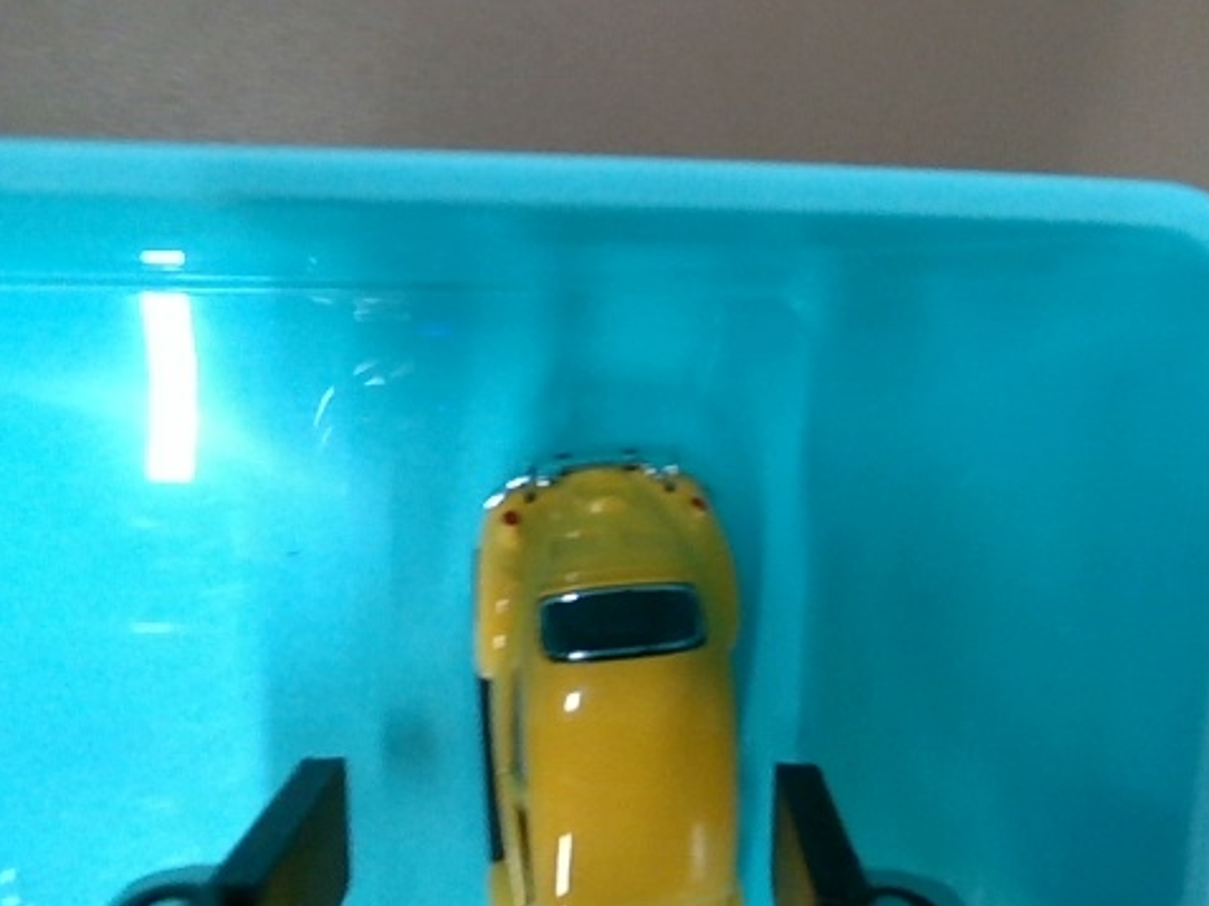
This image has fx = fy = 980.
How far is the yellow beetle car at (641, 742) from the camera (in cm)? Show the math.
Real span ≈ 4.1 cm
Opposite edges: (486, 746), (734, 740)
Span in pixels = √((734 - 486)² + (746 - 740)²) = 248 px
Depth = focal length × real span / span in pixels = 980 × 4.1 / 248 = 16.2 cm
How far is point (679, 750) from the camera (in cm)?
15.6
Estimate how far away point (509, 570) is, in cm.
15.9
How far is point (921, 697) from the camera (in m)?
0.16
